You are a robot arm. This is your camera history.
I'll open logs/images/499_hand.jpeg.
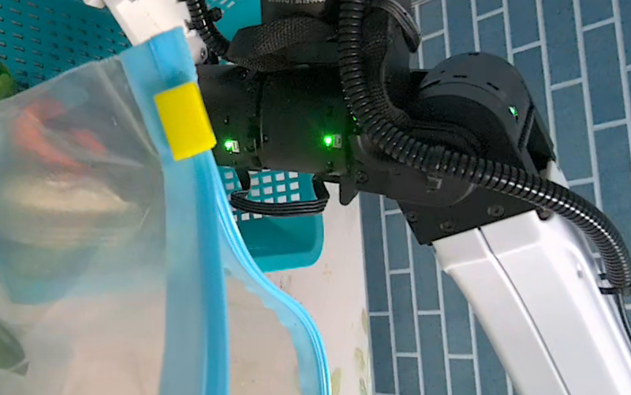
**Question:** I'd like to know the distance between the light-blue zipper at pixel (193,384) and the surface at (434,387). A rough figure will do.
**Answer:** Approximately 837 millimeters

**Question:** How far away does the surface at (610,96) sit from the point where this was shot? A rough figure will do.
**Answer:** Approximately 795 millimeters

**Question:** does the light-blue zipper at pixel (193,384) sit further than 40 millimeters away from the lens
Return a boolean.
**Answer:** True

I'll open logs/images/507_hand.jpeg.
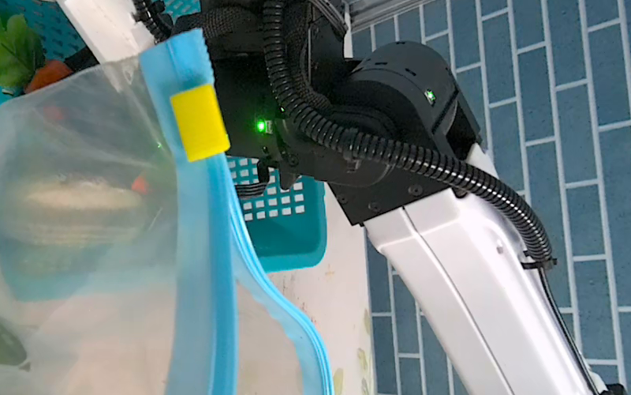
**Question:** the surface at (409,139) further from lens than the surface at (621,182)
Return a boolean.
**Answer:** False

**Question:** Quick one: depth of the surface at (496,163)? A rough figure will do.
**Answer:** Approximately 854 millimeters

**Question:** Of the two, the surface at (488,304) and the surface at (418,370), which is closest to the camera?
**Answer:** The surface at (488,304)

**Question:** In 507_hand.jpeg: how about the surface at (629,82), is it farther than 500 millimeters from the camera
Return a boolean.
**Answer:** True

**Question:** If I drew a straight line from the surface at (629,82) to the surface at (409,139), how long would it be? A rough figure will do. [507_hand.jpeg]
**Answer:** Approximately 623 millimeters

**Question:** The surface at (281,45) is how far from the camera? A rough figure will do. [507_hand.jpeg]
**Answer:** Approximately 267 millimeters

